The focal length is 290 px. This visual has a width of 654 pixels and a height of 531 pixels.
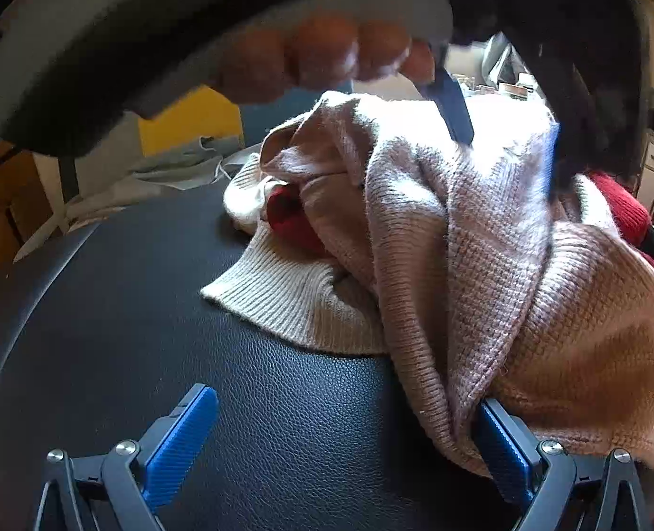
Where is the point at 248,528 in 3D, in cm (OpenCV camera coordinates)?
(-3.0, 9.4, 7.0)

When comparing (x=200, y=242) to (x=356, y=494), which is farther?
(x=200, y=242)

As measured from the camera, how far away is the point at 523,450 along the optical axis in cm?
5.4

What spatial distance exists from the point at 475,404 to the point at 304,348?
8.9 centimetres

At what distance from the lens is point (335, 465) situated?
0.308ft

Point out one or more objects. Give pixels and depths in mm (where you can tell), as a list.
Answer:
- tabletop (290,417): 114 mm
- ribbed hem (290,293)

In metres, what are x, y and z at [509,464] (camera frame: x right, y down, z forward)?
(0.052, 0.054, 0.055)

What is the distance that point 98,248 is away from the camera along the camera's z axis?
11.73 inches

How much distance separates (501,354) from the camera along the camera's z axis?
3.23 inches

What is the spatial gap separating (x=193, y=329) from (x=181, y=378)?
0.118 feet

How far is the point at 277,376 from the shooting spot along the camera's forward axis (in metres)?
0.13

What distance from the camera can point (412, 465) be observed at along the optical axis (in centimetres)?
8.9

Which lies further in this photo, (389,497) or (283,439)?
(283,439)

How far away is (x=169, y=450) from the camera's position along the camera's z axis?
6.1cm

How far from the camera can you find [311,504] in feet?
0.26

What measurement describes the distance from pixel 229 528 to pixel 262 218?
8.89 inches

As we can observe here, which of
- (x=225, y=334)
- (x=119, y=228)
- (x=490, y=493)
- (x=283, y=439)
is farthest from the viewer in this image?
(x=119, y=228)

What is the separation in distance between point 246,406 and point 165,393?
49mm
